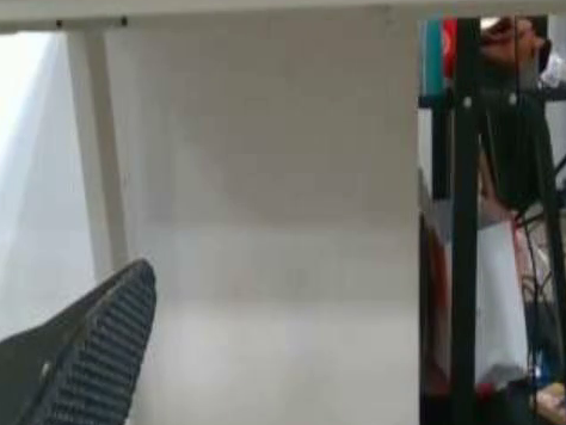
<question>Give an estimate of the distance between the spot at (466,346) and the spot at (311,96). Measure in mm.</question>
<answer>Around 433 mm.</answer>
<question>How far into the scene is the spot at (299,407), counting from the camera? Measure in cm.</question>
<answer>It's about 92 cm away.</answer>
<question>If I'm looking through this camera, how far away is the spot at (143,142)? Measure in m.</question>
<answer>Roughly 0.88 m.</answer>
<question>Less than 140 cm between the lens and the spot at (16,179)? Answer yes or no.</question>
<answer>yes</answer>
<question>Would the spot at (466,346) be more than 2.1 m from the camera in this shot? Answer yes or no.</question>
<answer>no</answer>
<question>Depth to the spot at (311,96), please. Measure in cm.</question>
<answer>83 cm from the camera.</answer>
